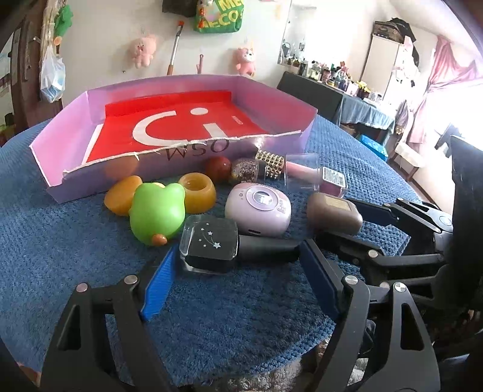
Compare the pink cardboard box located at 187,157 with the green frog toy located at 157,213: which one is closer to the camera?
the green frog toy
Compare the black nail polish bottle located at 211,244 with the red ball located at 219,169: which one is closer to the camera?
the black nail polish bottle
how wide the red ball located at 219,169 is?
2.5cm
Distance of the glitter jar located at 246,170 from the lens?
16.6cm
